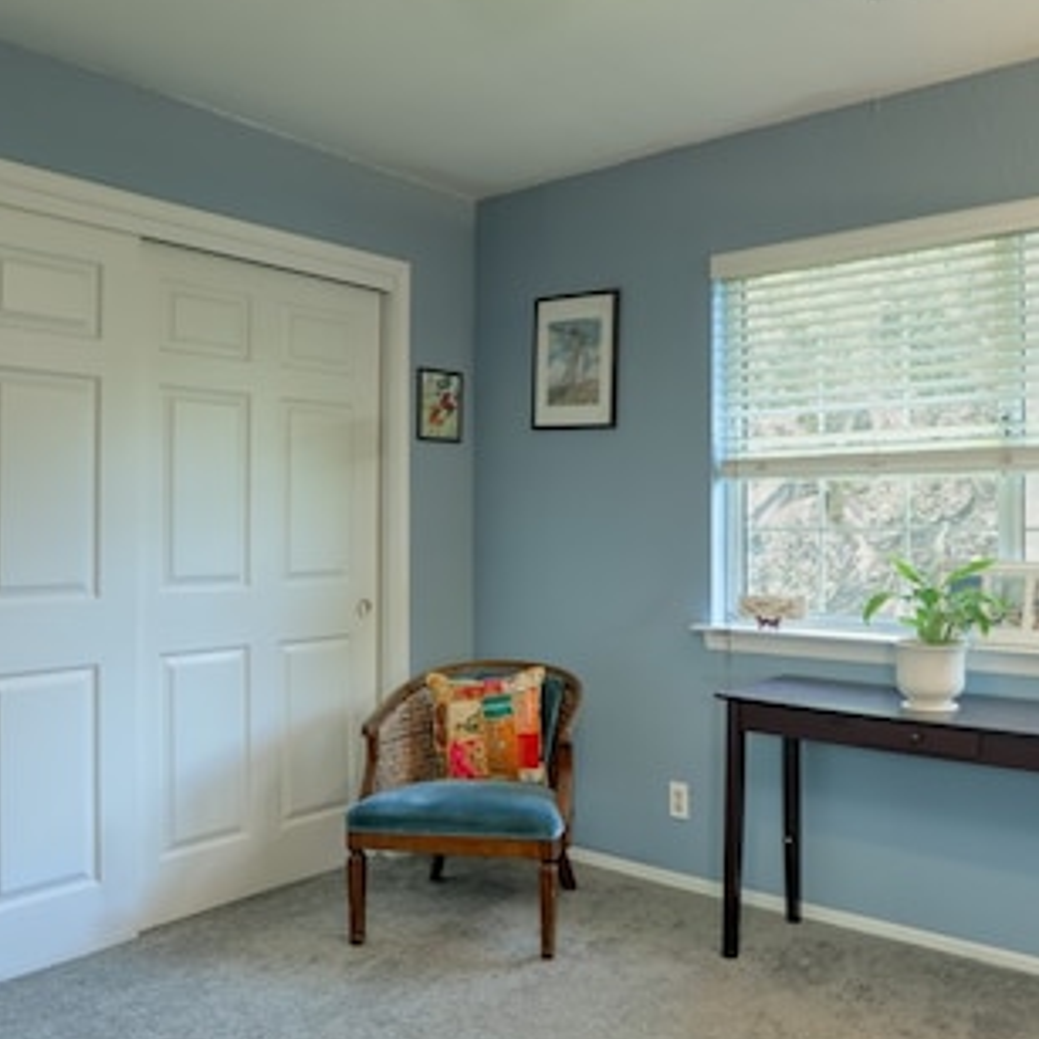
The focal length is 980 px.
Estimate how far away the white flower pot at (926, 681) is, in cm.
254.9
